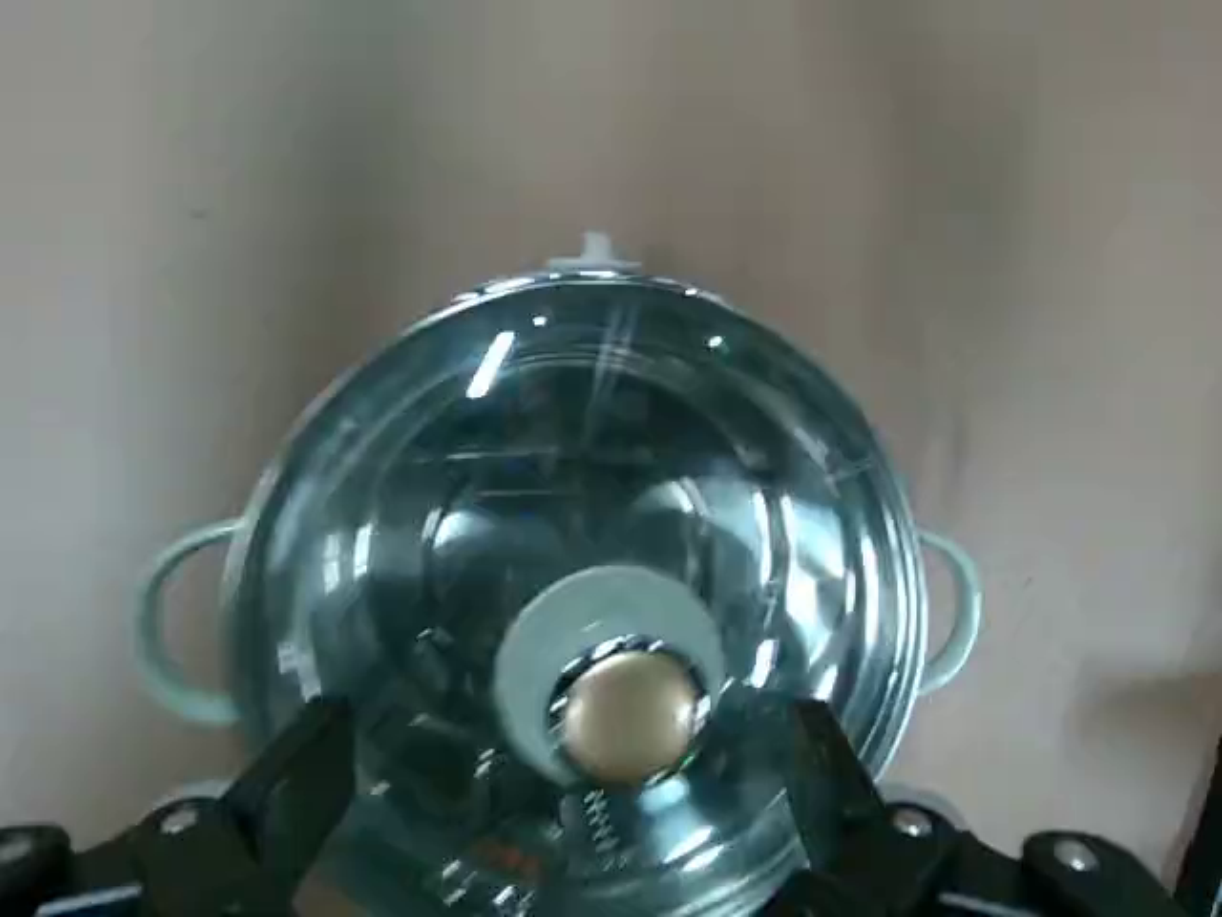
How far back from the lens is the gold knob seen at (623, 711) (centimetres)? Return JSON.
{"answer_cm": 19.6}
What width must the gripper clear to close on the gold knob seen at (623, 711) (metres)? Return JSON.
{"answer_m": 0.036}
